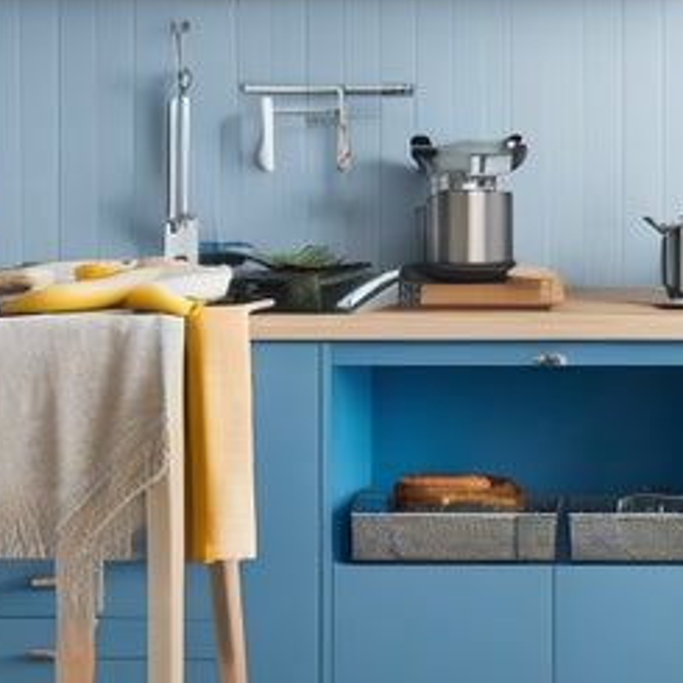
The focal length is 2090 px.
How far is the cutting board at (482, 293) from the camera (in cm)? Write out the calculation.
Edge pixels: (402, 288), (564, 288)
Actual span ≈ 31.4 cm
Span in the image = 564 - 402 = 162 px
Distance = focal length × actual span / span in the image = 2090 × 31.4 / 162 = 405.1 cm
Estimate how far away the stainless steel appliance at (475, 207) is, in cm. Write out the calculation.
Edge pixels: (468, 141), (468, 280)
Actual span ≈ 27.8 cm
Span in the image = 280 - 141 = 139 px
Distance = focal length × actual span / span in the image = 2090 × 27.8 / 139 = 418.0 cm
